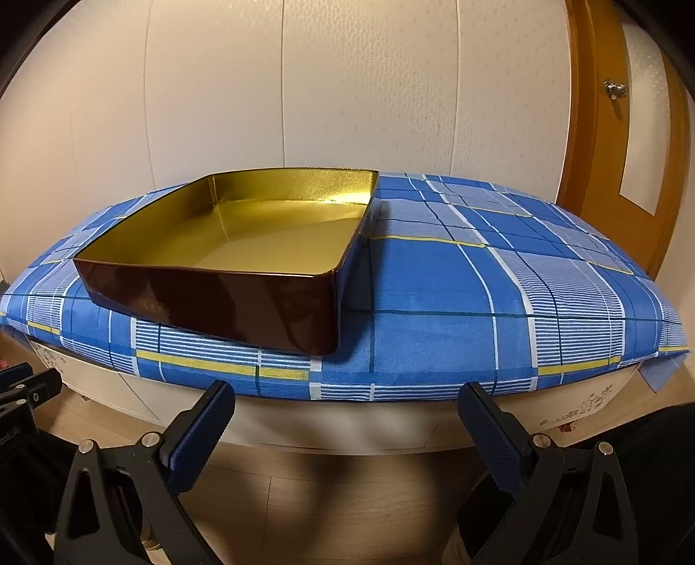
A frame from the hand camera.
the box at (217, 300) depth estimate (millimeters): 146
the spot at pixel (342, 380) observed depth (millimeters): 176
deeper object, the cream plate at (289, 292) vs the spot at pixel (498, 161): Not visible.
